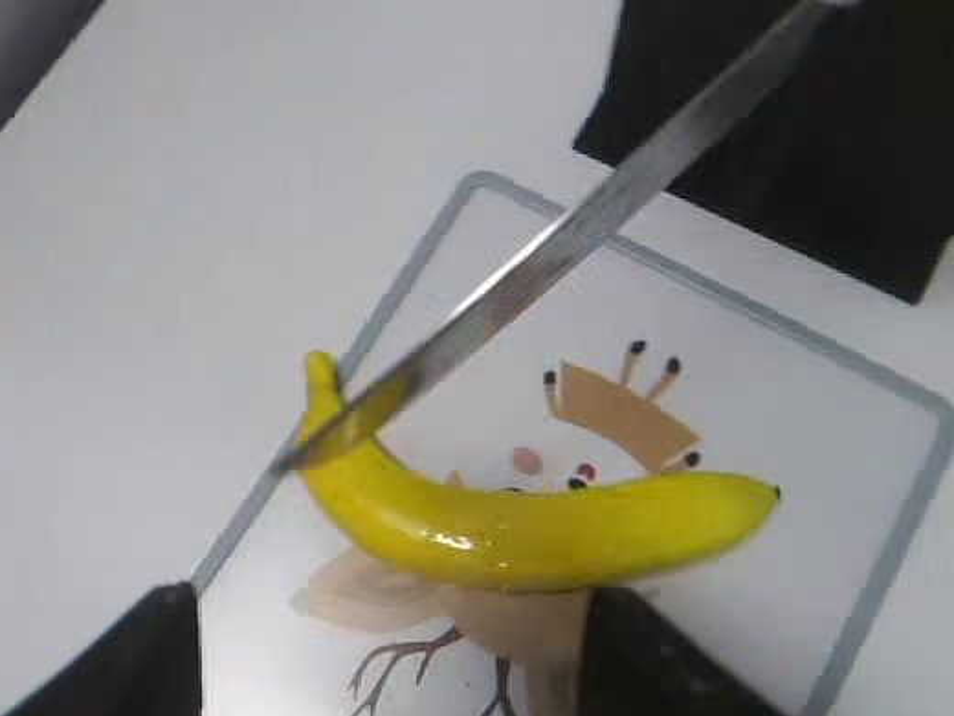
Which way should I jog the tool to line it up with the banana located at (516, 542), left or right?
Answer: Right
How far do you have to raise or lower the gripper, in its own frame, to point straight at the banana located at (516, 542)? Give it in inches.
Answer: Down: 3.1 in
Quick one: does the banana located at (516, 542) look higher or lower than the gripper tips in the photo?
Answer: Higher
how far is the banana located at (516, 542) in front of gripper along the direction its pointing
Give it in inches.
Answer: 7.0 in
